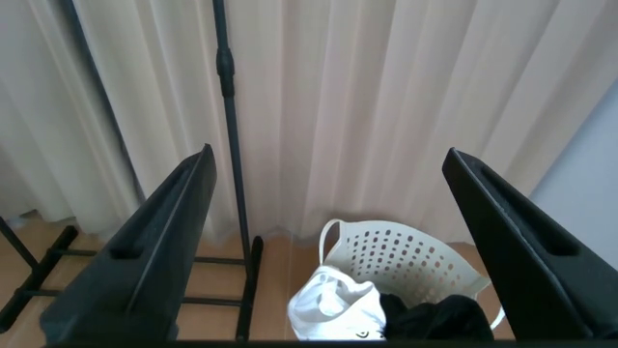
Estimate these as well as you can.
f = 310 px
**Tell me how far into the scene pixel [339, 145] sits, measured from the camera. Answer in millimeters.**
Approximately 1020 mm.

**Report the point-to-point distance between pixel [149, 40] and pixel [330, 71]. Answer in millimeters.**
Just about 482 mm.

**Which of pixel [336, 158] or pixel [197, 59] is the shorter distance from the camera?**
Pretty sure it's pixel [197, 59].

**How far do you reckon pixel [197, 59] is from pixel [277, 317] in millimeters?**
Best guess: 843 mm.

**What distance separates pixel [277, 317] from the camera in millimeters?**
Looks like 1063 mm.

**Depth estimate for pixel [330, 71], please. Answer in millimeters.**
Looks like 821 mm.

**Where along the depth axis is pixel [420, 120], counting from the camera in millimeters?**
Around 928 mm.

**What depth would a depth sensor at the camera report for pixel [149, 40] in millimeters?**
Roughly 820 mm from the viewpoint.

